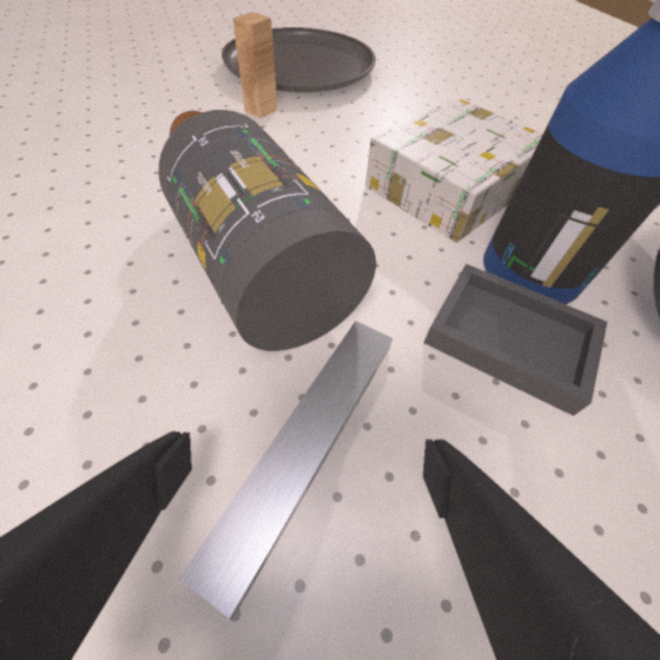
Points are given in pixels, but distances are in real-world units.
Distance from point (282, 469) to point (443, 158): 7.8in
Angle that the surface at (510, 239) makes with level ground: 90°
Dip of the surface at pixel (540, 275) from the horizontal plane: 90°
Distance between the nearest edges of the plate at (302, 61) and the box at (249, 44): 0.5in
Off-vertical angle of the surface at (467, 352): 1°
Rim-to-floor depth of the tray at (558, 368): 0.3in
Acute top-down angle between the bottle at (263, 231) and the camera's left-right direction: 60°
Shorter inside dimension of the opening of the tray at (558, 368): 1.6in
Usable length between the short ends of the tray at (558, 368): 2.5in
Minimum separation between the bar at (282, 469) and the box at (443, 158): 3.7in
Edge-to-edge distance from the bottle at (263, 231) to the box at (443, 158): 2.5in
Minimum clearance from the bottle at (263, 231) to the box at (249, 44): 3.6in
